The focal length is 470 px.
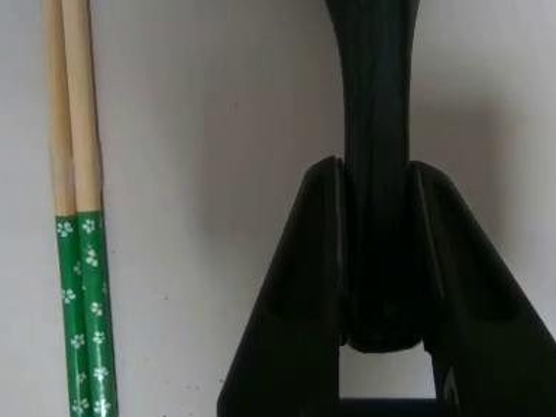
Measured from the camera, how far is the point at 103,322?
0.569 feet

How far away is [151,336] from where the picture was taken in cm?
17.8

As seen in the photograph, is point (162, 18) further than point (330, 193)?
Yes

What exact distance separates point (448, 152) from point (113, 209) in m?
0.117

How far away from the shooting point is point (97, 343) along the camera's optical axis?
0.570 feet

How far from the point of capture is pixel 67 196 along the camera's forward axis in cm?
17.3

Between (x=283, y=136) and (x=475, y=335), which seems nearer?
(x=475, y=335)

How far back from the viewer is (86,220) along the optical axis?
171 millimetres

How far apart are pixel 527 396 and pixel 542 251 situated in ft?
0.350

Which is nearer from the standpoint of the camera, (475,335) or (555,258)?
(475,335)

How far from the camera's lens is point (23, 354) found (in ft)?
0.604

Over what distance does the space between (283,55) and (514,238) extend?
0.101m

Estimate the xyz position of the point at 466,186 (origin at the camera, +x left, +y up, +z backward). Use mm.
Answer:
(-65, 8, -156)

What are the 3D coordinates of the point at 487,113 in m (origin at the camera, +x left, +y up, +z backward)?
(-0.070, 0.032, -0.150)

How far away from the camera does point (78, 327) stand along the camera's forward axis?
17.5 centimetres

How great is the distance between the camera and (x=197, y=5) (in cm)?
15.8

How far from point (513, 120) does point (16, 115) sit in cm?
17.0

